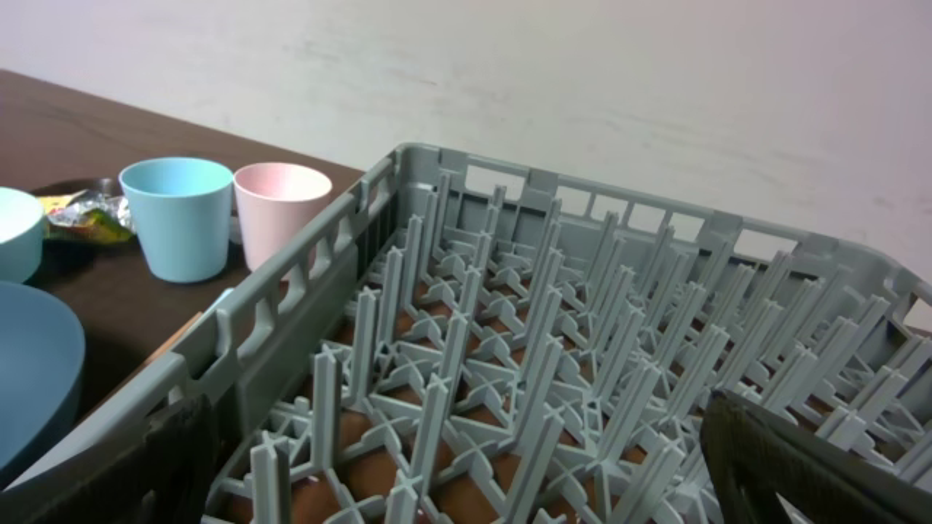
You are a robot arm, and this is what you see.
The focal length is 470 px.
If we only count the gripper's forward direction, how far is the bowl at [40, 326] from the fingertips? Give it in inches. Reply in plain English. Moving straight along its axis, the tool tip reaches the level of the bowl at [40, 326] after 6.0 in.
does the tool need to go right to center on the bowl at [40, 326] nope
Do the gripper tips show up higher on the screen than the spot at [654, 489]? Yep.
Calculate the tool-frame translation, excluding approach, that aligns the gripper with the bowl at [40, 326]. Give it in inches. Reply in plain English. To center the bowl at [40, 326] on the tool axis, the gripper moves 9.4 in to the left and 2.9 in down.
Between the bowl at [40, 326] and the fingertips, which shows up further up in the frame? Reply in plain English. In the frame, the bowl at [40, 326] appears further up.
